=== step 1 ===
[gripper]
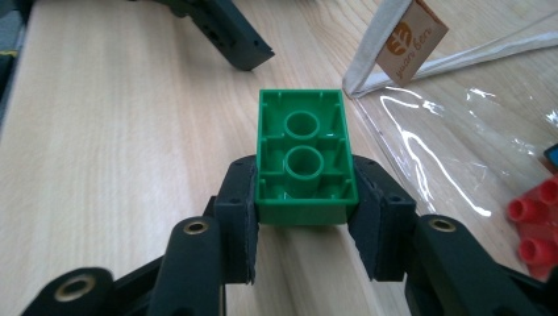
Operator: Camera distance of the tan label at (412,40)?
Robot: roughly 4.3 inches
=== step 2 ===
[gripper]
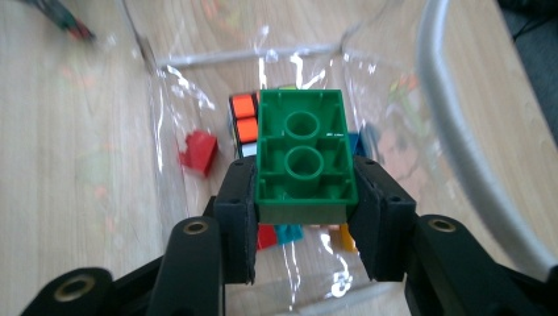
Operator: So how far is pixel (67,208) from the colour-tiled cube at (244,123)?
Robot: roughly 6.3 inches
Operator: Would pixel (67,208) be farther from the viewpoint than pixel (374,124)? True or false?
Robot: false
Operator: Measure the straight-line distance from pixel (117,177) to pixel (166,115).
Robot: roughly 2.6 inches
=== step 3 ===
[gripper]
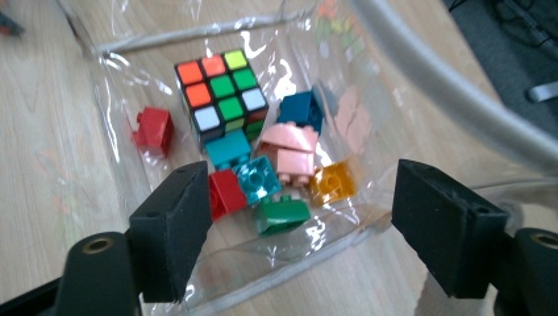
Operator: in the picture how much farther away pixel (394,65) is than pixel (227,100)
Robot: roughly 4.7 inches
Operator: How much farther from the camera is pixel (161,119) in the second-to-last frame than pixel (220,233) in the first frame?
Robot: 7.6 inches
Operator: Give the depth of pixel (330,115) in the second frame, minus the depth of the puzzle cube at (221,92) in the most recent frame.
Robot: -4.4 inches
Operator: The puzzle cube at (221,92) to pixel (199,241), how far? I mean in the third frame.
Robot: roughly 5.6 inches
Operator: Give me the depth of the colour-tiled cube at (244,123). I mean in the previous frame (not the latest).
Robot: roughly 8.1 inches
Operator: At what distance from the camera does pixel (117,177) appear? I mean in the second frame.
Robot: roughly 9.4 inches
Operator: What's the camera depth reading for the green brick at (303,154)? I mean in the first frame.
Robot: roughly 3.4 inches
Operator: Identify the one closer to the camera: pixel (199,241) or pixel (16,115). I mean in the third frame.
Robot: pixel (199,241)
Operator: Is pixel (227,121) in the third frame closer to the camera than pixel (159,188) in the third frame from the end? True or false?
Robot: false
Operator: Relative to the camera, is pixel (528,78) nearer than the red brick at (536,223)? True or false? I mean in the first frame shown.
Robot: false
